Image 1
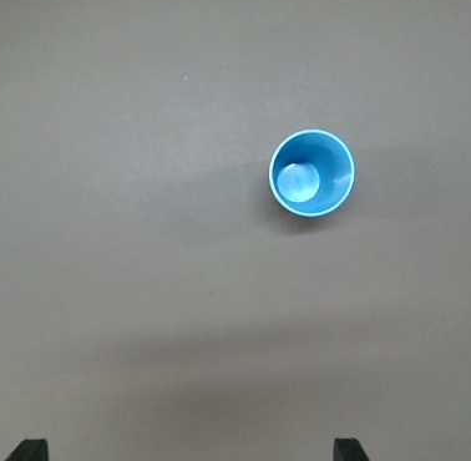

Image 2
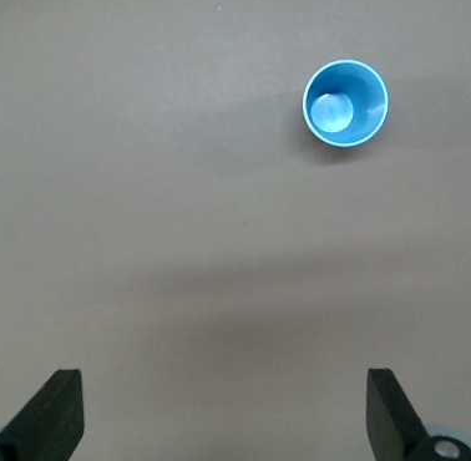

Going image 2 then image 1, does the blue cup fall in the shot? yes
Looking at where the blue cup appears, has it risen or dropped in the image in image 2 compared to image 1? risen
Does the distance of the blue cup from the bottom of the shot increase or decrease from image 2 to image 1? decrease
